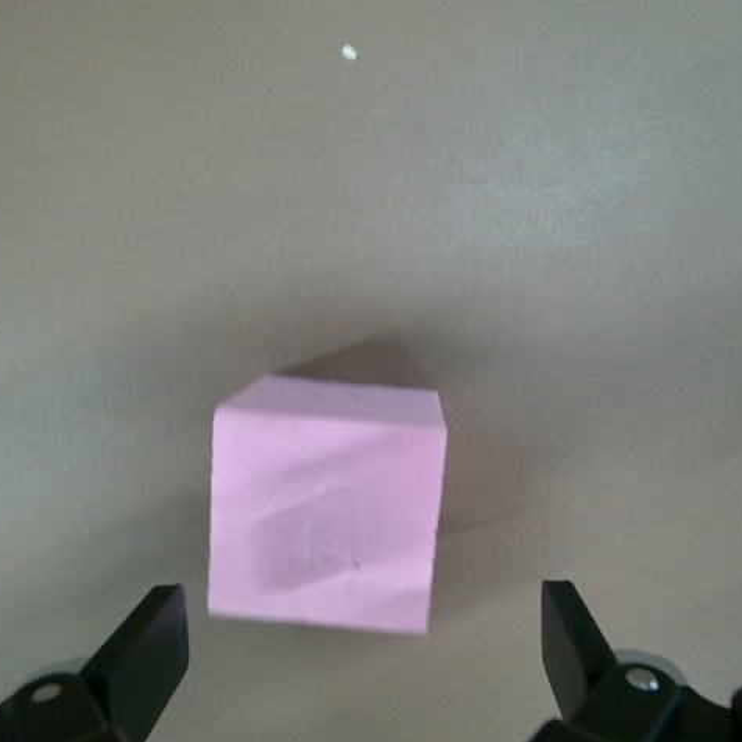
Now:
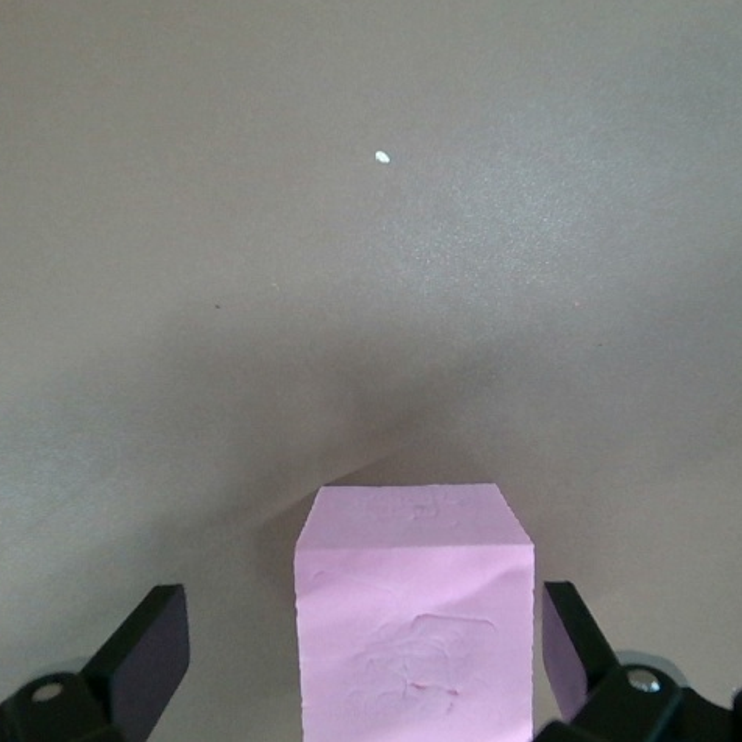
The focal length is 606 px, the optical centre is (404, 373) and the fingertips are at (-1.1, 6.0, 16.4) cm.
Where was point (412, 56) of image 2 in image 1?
out of view
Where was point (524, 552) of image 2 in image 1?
[437, 436]
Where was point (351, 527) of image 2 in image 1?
[278, 400]
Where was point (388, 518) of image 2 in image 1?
[318, 398]
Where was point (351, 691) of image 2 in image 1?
[259, 553]
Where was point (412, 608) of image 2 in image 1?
[323, 479]
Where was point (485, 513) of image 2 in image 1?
[414, 406]
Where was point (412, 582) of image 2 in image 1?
[325, 453]
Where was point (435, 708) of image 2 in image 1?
[338, 578]
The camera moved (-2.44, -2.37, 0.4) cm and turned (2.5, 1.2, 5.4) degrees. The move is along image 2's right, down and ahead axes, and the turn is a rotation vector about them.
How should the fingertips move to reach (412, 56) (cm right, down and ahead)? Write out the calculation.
Match in image 1: out of view, so can't triangulate
Depth by eye ≈ 20.2 cm
Right of the camera = (x − centre x) × depth / focal length = (412 − 404) × 20.2 / 606 = 0.3 cm
Down from the camera = (y − centre y) × depth / focal length = (56 − 373) × 20.2 / 606 = -10.6 cm
From the fingertips = (right, down, depth) − fingertips = (0.3, -10.6, 20.2) − (-1.1, 6.0, 16.4) = (1.4, -16.6, 3.8) cm
Between the fingers? no
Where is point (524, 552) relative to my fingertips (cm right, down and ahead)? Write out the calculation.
Match in image 1: (437, 436)
Lens distortion: small
With the camera's turn undone = (437, 436) rotated by (-2.5, -1.2, -5.4) degrees = (431, 460)
Parallax in x = 431 − 524 = -93 px
Pixels from centre = 431 − 404 = 27 px
Depth = (focal length × move right − pixels from centre × move ahead) / parallax = (606 × (-2.44) − 27 × 0.4) / (-93) = (-1478.64 − 10.8) / (-93) = -1489.44 / (-93) = 16.0 cm
Right of the camera = (x − centre x) × depth / focal length = (524 − 404) × 16.0 / 606 = 3.2 cm
Down from the camera = (y − centre y) × depth / focal length = (552 − 373) × 16.0 / 606 = 4.7 cm
From the fingertips = (right, down, depth) − fingertips = (3.2, 4.7, 16.0) − (-1.1, 6.0, 16.4) = (4.3, -1.3, -0.4) cm
Between the fingers? maybe
